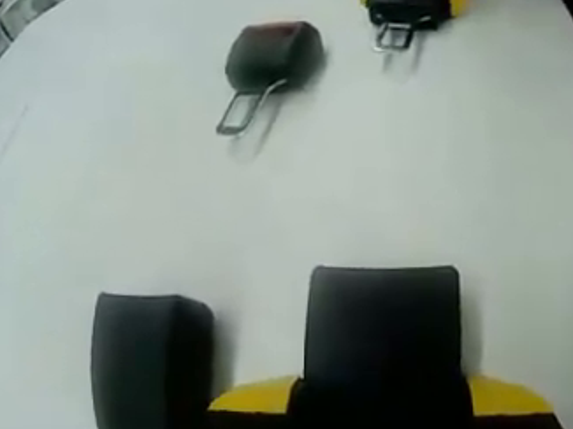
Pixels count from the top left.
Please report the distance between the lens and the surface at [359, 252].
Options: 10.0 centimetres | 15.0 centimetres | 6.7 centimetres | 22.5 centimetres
15.0 centimetres
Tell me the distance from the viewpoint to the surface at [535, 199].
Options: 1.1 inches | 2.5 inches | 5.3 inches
5.3 inches
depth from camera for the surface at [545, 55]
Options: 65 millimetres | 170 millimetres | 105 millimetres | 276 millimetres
170 millimetres
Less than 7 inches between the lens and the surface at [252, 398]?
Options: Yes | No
Yes
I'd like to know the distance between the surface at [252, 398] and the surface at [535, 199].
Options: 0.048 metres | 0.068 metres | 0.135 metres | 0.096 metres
0.135 metres
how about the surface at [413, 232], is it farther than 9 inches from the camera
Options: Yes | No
No
